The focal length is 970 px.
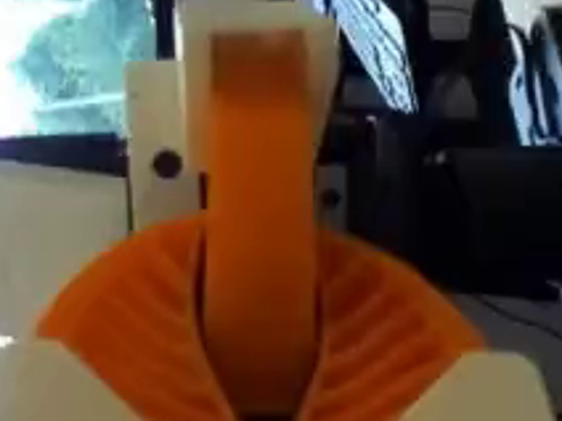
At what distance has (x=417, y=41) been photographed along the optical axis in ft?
2.506

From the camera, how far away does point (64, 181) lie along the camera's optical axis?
1.149 feet

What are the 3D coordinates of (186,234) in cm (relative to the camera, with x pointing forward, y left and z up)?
(15.9, 1.6, -0.4)

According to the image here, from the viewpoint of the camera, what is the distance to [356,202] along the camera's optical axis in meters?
0.396

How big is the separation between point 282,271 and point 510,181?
0.307 metres

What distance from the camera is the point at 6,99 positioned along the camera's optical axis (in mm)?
3024

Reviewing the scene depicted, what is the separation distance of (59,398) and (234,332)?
0.028 meters

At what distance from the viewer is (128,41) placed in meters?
3.110

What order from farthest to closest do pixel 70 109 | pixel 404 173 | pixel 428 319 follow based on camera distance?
pixel 70 109 > pixel 404 173 > pixel 428 319

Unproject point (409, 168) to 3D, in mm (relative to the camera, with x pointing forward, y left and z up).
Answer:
(421, -55, 18)

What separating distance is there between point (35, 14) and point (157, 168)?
9.777 ft

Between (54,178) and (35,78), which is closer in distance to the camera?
(54,178)

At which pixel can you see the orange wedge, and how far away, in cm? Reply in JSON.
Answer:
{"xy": [258, 115], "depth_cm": 15.8}

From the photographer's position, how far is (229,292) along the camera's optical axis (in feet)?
0.465

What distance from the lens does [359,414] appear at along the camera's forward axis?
126 millimetres

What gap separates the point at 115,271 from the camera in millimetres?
151

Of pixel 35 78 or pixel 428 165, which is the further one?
pixel 35 78

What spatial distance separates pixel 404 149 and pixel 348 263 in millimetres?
262
